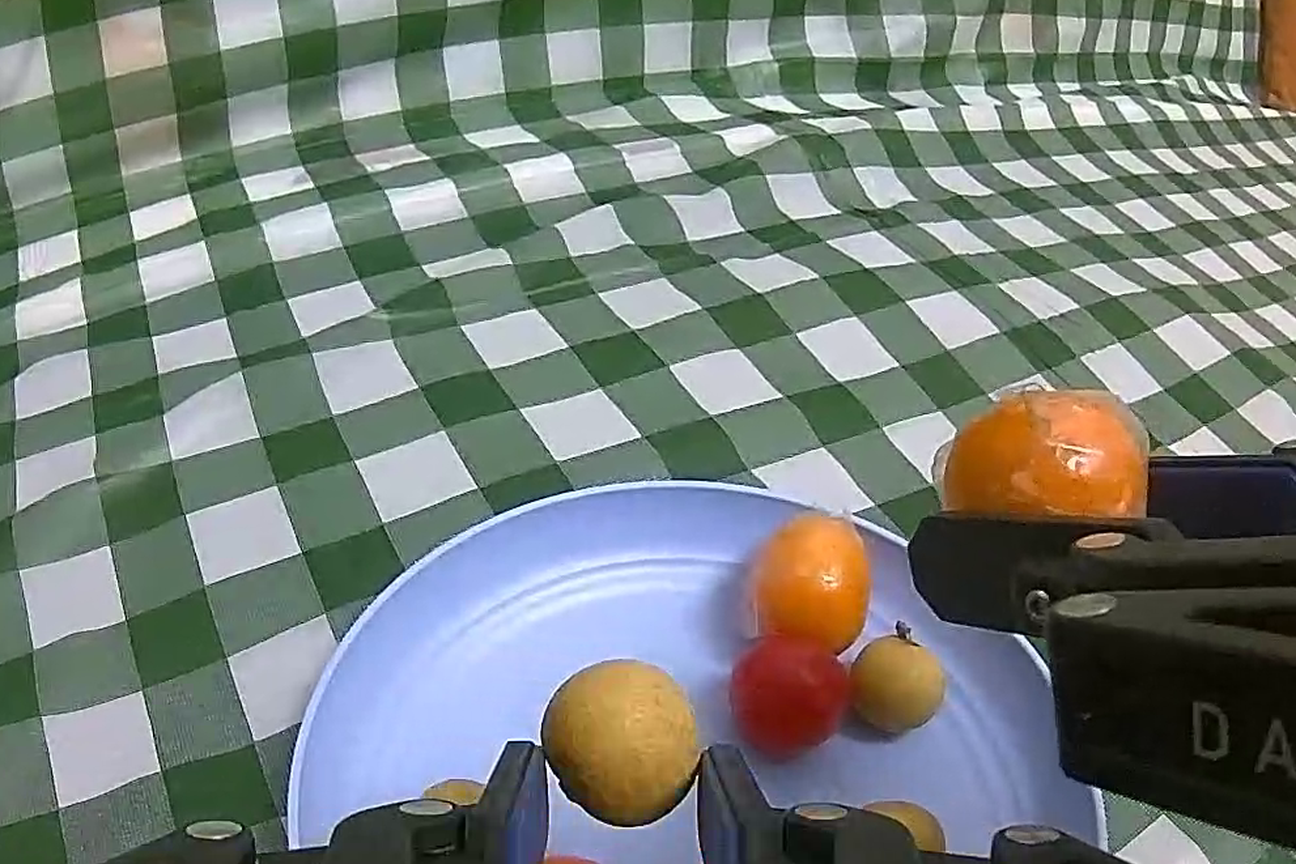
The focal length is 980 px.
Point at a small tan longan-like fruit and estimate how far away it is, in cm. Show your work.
Position in the image: (619, 739)
Endpoints: (593, 664), (655, 821)
Span in the image = √((655 - 593)² + (821 - 664)²) = 169 px
Real span ≈ 2.7 cm
Distance = focal length × real span / span in the image = 980 × 2.7 / 169 = 15.7 cm
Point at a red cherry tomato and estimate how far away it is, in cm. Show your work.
Position in the image: (789, 696)
Endpoints: (731, 672), (840, 726)
Span in the image = √((840 - 731)² + (726 - 672)²) = 122 px
Real span ≈ 3.2 cm
Distance = focal length × real span / span in the image = 980 × 3.2 / 122 = 25.7 cm
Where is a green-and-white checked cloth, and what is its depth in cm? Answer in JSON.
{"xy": [263, 249], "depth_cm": 40.9}
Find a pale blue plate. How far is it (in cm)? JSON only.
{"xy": [446, 628], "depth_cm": 26.3}
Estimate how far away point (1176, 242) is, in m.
0.519
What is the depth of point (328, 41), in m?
0.448
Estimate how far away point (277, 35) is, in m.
0.434
